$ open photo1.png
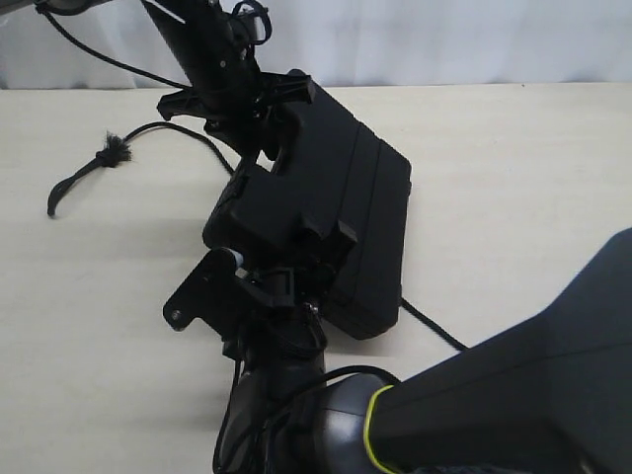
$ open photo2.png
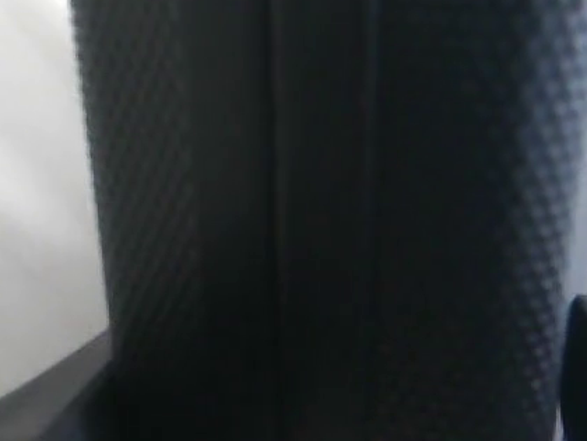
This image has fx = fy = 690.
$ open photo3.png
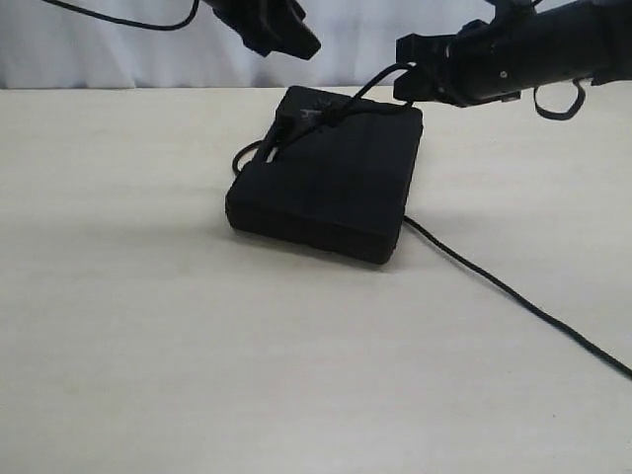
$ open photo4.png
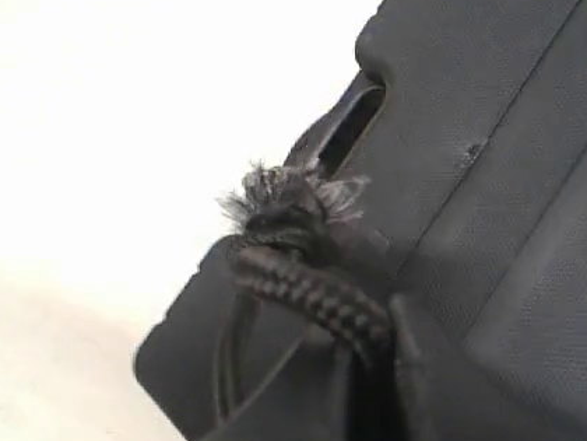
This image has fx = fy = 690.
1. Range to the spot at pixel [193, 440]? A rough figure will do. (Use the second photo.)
~4 inches
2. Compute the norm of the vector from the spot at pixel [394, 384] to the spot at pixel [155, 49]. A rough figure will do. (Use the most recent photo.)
~19 inches
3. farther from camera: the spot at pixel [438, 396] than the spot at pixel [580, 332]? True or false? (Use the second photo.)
False
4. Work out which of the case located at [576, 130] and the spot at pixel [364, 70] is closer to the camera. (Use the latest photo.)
The case located at [576, 130]
